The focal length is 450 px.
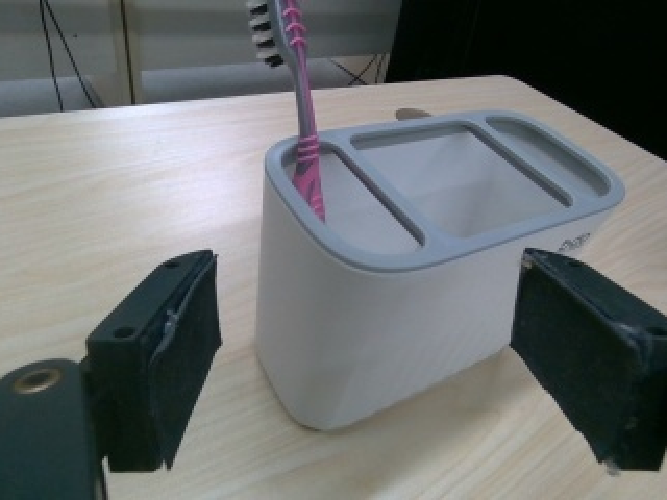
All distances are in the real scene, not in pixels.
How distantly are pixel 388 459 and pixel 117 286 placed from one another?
168 millimetres

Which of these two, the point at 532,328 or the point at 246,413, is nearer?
the point at 532,328

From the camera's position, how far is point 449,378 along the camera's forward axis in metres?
0.243

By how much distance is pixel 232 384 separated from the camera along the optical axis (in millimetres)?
217

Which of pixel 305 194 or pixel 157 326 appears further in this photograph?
pixel 305 194

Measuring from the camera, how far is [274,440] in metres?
0.201

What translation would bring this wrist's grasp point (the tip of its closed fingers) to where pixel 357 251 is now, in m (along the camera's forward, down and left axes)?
(0.018, -0.007, 0.000)

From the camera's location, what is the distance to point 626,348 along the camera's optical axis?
0.226 ft

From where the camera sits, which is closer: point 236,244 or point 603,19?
point 236,244

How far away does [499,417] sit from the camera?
0.756ft

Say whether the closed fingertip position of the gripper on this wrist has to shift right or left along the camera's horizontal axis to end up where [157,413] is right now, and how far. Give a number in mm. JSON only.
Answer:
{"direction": "left", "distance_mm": 34}

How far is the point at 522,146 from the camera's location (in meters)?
0.230

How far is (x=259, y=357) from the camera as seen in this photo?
224 mm

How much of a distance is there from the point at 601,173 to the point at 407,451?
152 mm

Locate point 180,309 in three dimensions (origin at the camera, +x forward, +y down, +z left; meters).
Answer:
(0.079, 0.010, 0.027)

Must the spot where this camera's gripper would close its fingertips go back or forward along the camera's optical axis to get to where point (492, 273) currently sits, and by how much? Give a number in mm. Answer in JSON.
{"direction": "forward", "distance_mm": 52}

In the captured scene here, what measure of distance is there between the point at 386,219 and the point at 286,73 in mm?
1808

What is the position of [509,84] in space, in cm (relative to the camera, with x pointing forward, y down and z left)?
(61.6, -22.5, -23.8)

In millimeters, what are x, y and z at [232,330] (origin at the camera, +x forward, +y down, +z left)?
(239, 43, 54)

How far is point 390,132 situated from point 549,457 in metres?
0.173

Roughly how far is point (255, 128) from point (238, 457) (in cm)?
29.1

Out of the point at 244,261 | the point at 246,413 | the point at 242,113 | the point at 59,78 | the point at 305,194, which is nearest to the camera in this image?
the point at 305,194

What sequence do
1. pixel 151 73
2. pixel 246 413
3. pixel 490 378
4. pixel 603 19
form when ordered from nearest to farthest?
pixel 246 413 < pixel 490 378 < pixel 603 19 < pixel 151 73

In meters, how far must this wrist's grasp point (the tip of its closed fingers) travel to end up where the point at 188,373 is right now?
0.048

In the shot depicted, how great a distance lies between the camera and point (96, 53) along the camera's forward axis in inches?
48.92

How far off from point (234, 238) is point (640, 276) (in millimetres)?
303

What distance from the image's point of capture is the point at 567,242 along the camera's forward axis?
0.184 m
